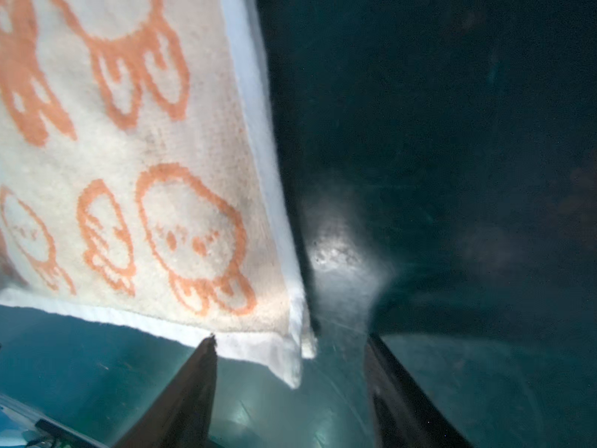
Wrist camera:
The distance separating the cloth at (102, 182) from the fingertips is 9 centimetres.
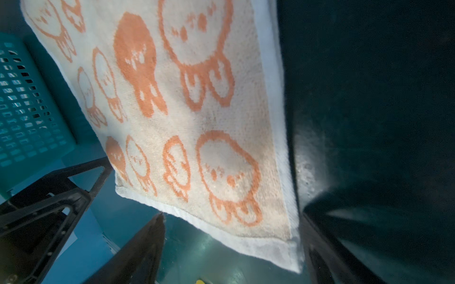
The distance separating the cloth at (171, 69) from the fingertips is 9 centimetres.
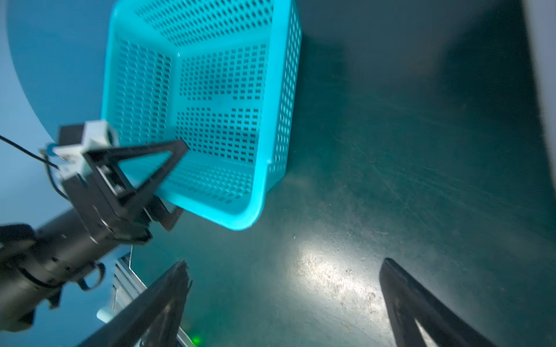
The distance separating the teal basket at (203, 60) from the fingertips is 36 centimetres.
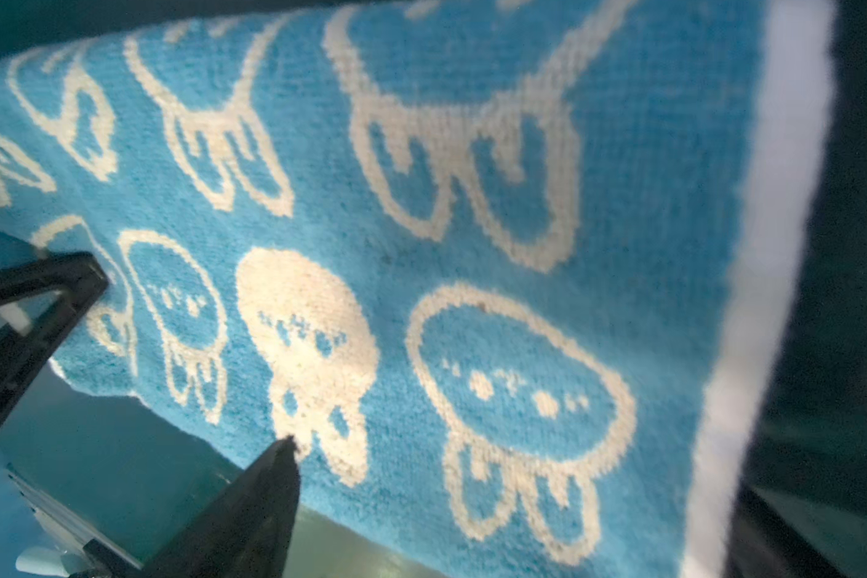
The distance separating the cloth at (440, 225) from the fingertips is 5 centimetres.
